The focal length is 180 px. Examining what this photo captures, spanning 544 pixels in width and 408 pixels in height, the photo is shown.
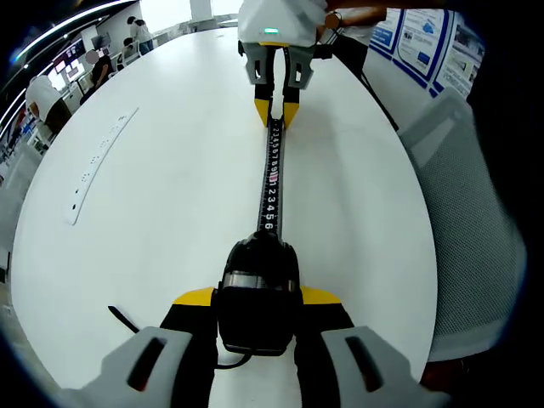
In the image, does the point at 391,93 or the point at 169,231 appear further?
the point at 391,93

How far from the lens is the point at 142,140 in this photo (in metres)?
0.240

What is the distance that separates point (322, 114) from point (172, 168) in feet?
0.860

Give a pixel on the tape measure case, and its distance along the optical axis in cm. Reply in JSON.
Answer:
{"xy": [259, 289], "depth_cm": 7.8}

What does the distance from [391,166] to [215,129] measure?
0.287m

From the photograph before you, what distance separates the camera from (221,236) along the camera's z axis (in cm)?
17.6

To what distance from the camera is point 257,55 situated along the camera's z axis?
16.2 centimetres

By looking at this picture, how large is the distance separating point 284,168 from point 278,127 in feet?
0.231

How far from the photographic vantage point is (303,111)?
0.277m

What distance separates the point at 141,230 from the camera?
173 mm

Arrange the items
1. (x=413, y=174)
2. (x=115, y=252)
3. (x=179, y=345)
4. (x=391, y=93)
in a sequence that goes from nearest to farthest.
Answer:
(x=179, y=345)
(x=115, y=252)
(x=413, y=174)
(x=391, y=93)

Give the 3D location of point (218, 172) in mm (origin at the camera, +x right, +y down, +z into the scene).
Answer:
(-57, -43, 211)

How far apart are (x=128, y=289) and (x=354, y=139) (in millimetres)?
379

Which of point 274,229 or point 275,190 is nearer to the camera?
point 274,229

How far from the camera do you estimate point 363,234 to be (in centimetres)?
18.2

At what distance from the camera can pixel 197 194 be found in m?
0.197

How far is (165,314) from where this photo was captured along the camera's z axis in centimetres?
13.6

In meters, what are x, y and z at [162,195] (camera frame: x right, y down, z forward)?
(-0.126, -0.015, 0.194)
